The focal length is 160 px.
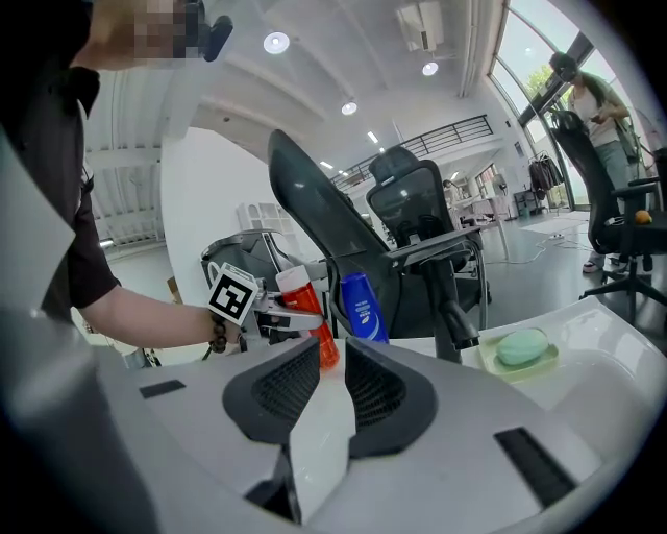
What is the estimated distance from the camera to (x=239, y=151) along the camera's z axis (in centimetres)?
250.8

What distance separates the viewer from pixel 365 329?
23.0 centimetres

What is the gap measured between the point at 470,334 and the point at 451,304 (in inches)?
2.46

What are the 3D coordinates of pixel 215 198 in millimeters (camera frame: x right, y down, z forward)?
(-1855, -1000, 2006)

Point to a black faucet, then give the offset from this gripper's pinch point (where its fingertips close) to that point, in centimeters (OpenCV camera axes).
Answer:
(453, 304), offset (15.2, -0.3, 5.5)

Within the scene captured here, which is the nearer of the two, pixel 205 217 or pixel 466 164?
pixel 205 217

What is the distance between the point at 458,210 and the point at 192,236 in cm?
330.0

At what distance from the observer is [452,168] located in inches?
158.85

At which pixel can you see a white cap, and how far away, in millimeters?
[293, 278], 256 millimeters

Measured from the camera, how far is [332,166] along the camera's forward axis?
5814 millimetres

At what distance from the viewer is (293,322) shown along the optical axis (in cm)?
23.8

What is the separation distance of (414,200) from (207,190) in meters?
2.758

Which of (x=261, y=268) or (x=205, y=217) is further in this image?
(x=205, y=217)

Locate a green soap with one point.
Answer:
(521, 347)

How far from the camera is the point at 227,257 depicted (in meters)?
1.040

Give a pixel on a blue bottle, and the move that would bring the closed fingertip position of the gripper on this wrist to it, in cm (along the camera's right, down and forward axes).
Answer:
(364, 308), offset (5.1, 1.4, 12.2)

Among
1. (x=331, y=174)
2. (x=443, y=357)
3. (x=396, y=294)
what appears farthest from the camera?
(x=331, y=174)

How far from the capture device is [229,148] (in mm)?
2330

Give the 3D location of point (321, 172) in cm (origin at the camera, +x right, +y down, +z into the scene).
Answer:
(-2.5, -17.0, 27.2)

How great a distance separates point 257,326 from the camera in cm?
22.1

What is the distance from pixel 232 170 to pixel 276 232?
2.153 m
